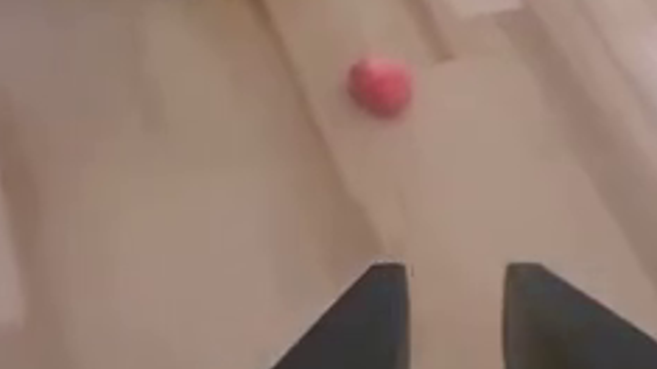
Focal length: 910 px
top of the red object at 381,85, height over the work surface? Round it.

Measured up from the work surface, the highest point of the red object at 381,85 is at 2cm.

